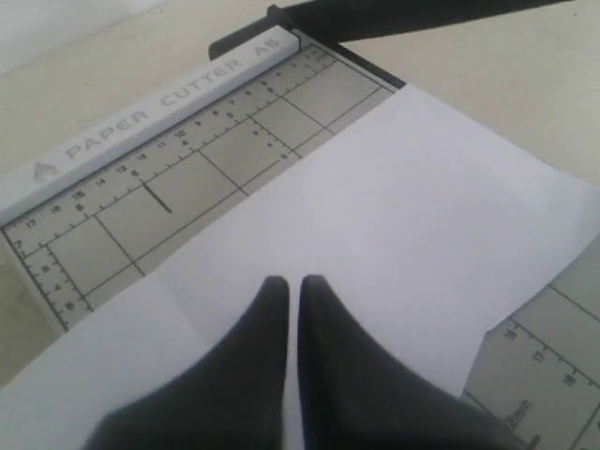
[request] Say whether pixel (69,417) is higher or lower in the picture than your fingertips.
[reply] lower
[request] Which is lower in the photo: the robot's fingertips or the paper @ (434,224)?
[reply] the robot's fingertips
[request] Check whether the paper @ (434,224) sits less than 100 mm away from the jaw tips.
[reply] yes
